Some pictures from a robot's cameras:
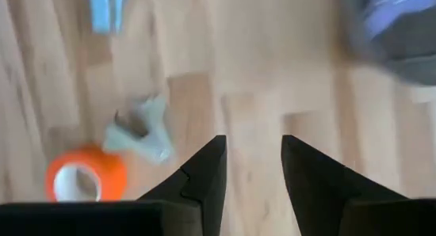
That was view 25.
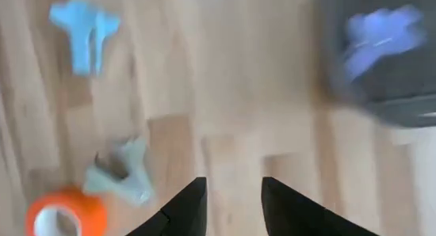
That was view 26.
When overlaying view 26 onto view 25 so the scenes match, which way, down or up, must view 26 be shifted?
Up.
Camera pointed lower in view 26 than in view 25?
No.
